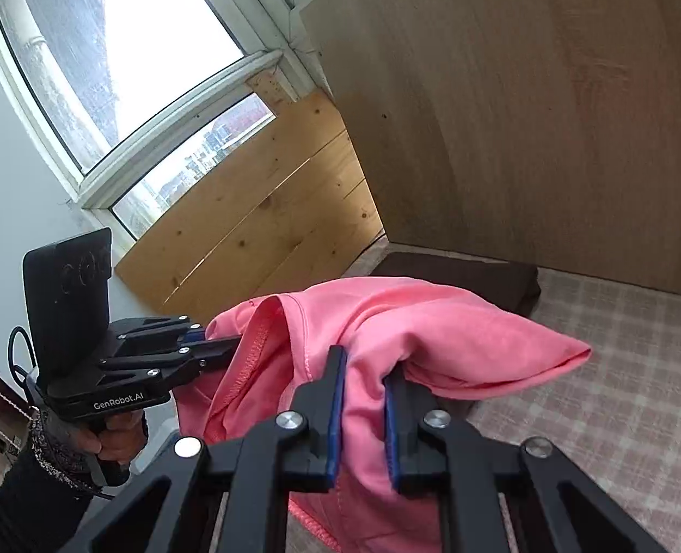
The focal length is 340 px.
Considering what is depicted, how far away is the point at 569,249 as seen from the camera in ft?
0.949

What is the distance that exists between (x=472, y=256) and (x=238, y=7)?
54.2cm

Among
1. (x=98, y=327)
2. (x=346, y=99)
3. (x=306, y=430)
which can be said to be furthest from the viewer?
(x=346, y=99)

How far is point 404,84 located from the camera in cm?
32.8

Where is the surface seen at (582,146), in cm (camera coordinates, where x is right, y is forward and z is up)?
(20.8, 21.7, 11.2)

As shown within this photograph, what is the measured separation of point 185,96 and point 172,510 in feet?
1.804

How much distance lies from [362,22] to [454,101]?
146 mm

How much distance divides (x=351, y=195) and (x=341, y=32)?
0.899ft

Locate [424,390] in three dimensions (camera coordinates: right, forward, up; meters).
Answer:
(0.024, 0.091, -0.033)

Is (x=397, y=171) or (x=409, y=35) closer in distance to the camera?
(x=409, y=35)

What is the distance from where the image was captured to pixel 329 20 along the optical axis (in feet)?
1.089

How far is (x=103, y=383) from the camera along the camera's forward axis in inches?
5.22

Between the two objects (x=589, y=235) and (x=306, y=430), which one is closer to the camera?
(x=306, y=430)

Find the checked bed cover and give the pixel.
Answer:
(662, 395)

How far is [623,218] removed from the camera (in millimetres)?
220

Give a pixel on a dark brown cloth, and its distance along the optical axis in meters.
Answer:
(471, 275), 0.322 meters

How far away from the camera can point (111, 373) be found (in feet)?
0.456

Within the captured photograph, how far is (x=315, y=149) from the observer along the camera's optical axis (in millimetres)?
514

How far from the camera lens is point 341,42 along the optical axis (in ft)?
1.137
